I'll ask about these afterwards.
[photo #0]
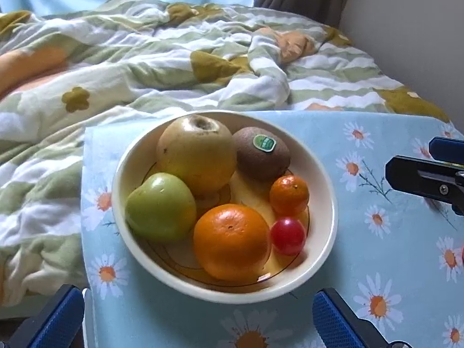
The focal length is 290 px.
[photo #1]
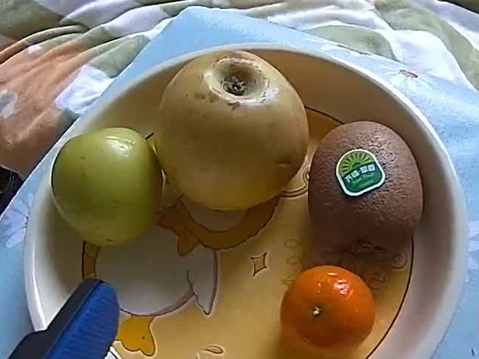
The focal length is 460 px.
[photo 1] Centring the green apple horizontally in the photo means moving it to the right.
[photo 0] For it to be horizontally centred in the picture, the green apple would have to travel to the right.
